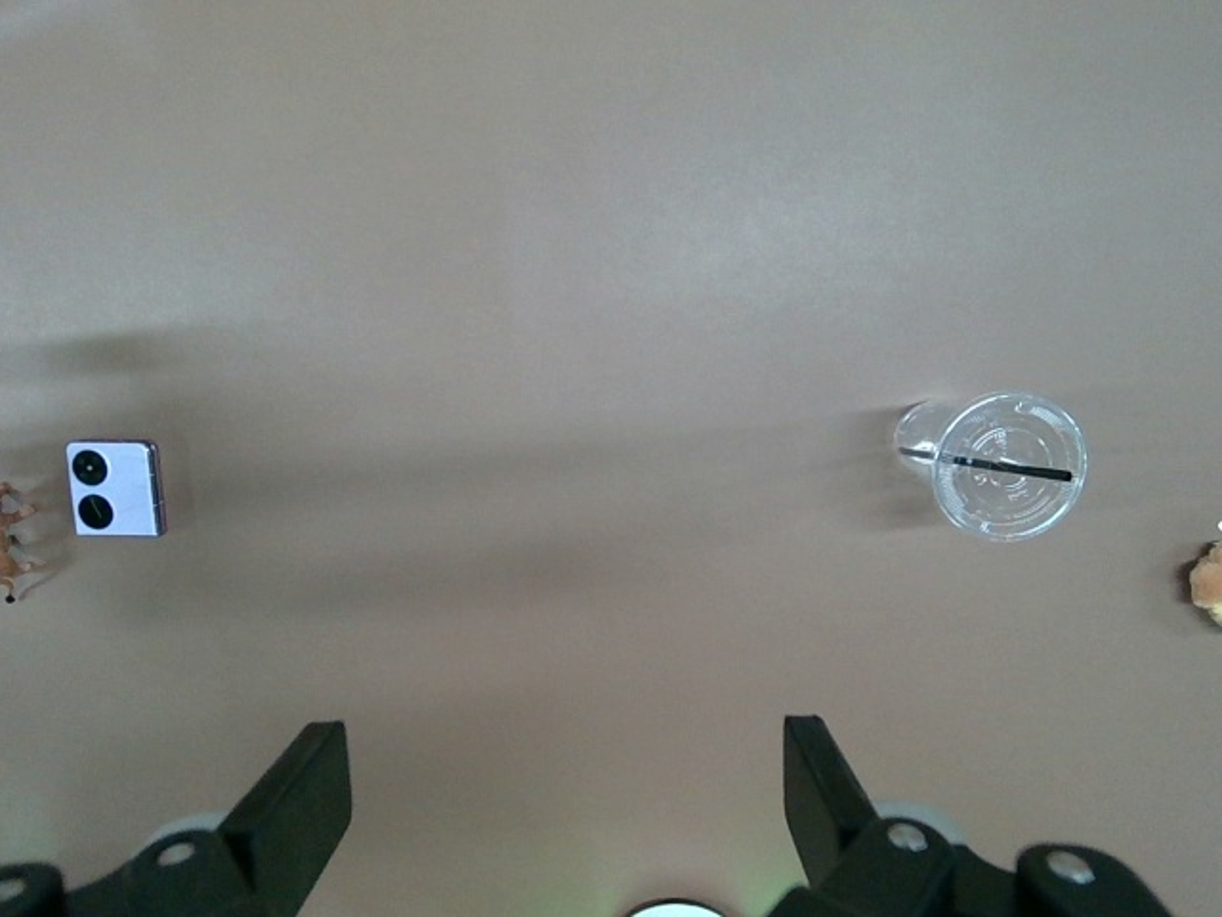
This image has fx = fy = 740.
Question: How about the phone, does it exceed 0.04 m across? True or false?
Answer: True.

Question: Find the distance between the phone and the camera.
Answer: 0.649 m.

